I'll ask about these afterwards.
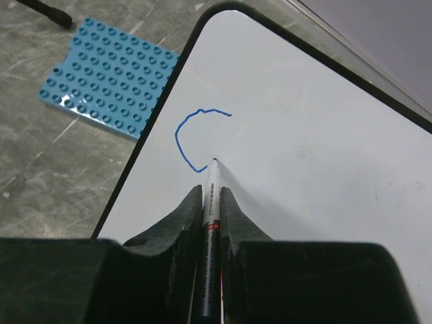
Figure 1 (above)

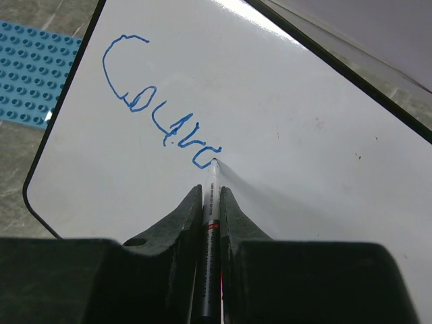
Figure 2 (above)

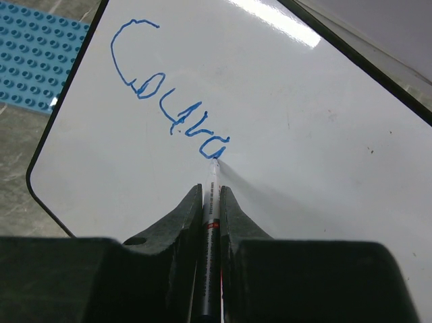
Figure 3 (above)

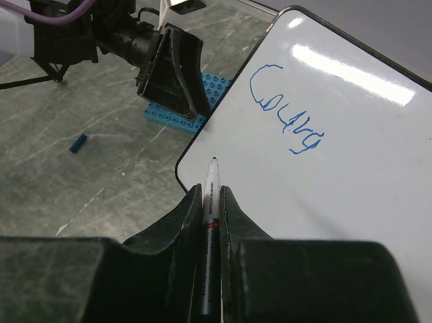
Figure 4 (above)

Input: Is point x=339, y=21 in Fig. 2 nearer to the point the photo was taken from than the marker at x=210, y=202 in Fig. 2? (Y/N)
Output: N
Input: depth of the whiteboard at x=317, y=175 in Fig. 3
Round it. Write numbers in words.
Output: Eighteen centimetres
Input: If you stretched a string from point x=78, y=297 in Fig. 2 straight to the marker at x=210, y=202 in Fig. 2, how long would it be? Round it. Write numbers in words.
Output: Ten centimetres
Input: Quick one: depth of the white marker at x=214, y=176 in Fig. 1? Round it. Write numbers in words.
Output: Seventeen centimetres
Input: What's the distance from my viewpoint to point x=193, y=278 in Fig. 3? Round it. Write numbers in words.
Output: Ten centimetres
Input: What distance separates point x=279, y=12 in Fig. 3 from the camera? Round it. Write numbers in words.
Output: Sixteen centimetres
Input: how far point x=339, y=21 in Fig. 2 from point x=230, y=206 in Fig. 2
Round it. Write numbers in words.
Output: Forty-one centimetres
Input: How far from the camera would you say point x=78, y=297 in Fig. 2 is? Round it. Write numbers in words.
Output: Three centimetres
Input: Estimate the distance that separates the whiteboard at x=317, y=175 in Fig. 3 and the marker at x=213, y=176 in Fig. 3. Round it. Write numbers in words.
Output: Seven centimetres
